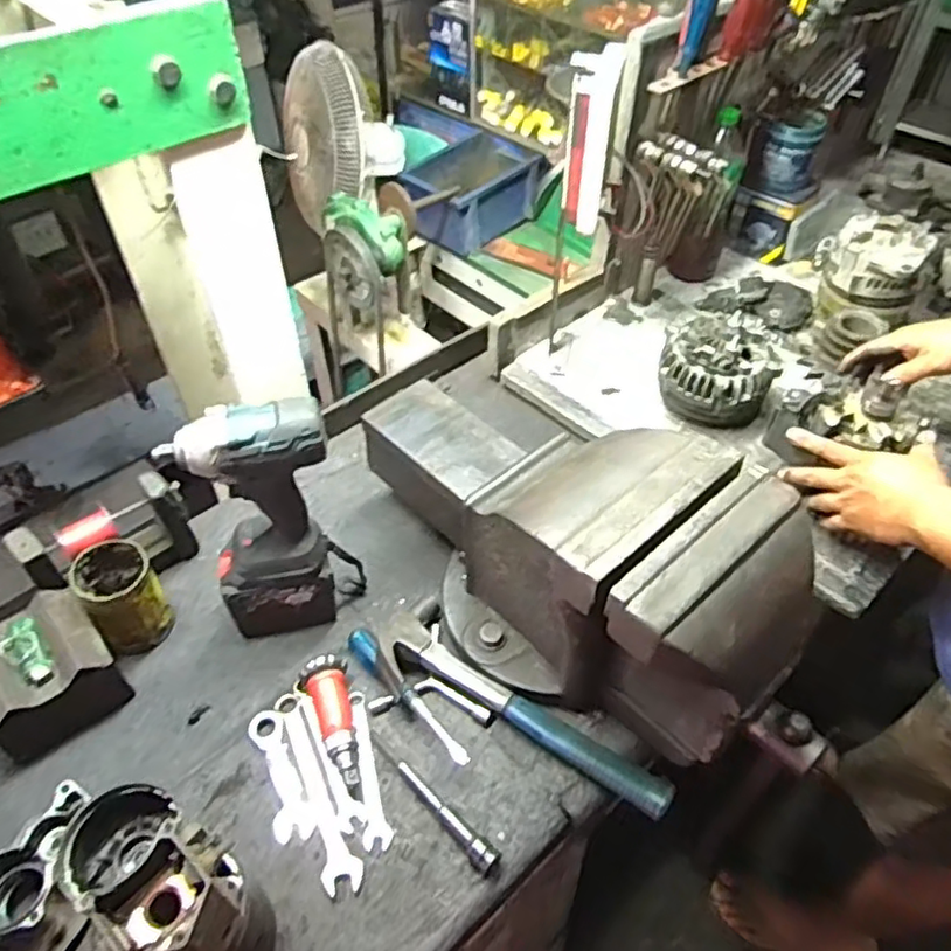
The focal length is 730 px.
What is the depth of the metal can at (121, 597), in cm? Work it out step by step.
Edges: (95, 545), (150, 651)
Actual span across the line of sight: about 12.8 cm
Span in pixels = sqrt((150 - 95)^2 + (651 - 545)^2) = 119 px
Distance from the camera = focal length * actual span / span in pixels = 730 * 12.8 / 119 = 78.5 cm
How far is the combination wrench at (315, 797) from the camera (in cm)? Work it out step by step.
Edges: (284, 696), (336, 897)
Actual span across the line of sight: about 20.3 cm
Span in pixels = sqrt((336 - 284)^2 + (897 - 696)^2) = 208 px
Distance from the camera = focal length * actual span / span in pixels = 730 * 20.3 / 208 = 71.2 cm
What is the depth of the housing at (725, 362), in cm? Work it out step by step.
Edges: (658, 369), (779, 369)
Actual span across the line of sight: about 16.4 cm
Span in pixels = 779 - 658 = 121 px
Distance from the camera = focal length * actual span / span in pixels = 730 * 16.4 / 121 = 98.9 cm
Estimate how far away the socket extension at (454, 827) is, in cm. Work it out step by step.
Edges: (397, 762), (496, 872)
Actual span across the line of sight: about 13.8 cm
Span in pixels = sqrt((496 - 397)^2 + (872 - 762)^2) = 148 px
Distance from the camera = focal length * actual span / span in pixels = 730 * 13.8 / 148 = 68.1 cm
